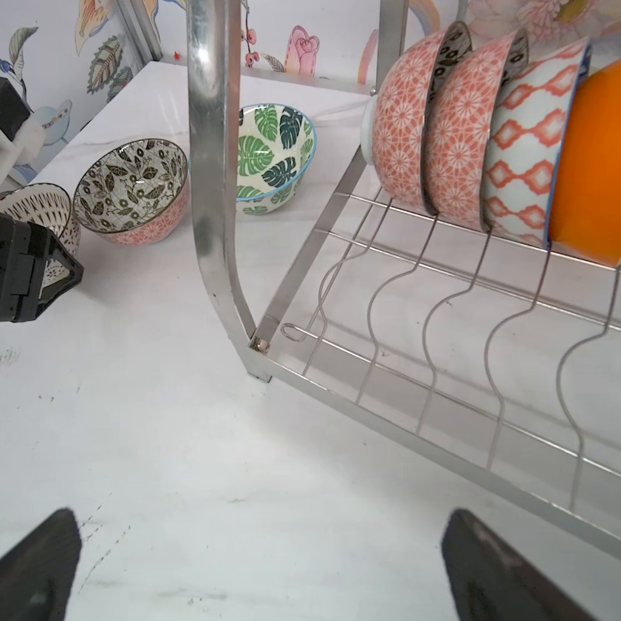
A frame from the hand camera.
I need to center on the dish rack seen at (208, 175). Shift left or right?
Left, I think.

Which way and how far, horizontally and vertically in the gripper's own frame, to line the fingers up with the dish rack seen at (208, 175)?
Shift 0.024 metres left and 0.068 metres up.

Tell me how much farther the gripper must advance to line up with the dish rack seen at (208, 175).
0.112 metres forward.

